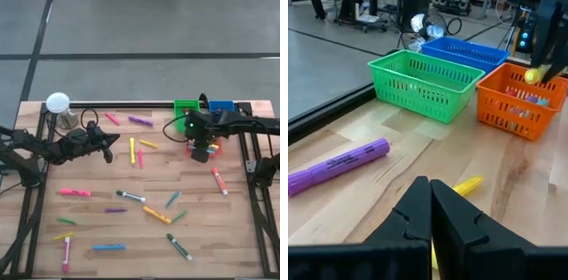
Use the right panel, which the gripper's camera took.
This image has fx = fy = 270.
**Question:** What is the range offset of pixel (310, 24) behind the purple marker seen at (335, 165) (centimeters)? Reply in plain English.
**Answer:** The gap is 359.2 cm.

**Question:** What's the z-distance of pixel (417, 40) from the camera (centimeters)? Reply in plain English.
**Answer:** 311.3 cm from the camera.

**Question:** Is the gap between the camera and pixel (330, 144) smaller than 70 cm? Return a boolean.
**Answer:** True

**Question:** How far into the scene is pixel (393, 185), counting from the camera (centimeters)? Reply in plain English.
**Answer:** 26.9 cm or so.

